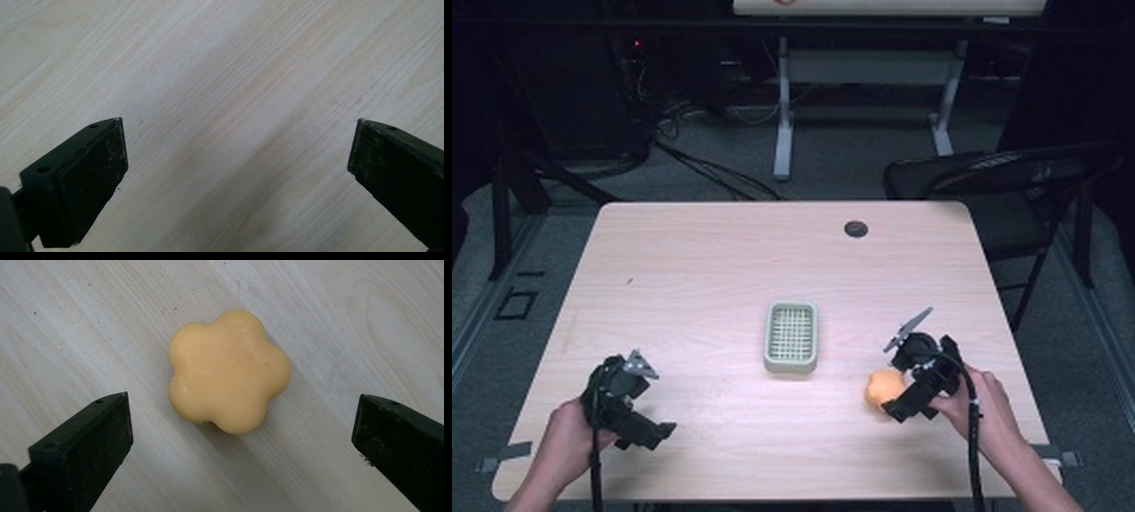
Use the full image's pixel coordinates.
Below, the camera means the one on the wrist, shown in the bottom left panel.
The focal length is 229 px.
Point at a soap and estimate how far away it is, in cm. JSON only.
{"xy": [227, 371], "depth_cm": 11.0}
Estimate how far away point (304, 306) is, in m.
0.146
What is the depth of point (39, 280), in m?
0.143
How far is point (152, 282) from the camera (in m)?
0.144
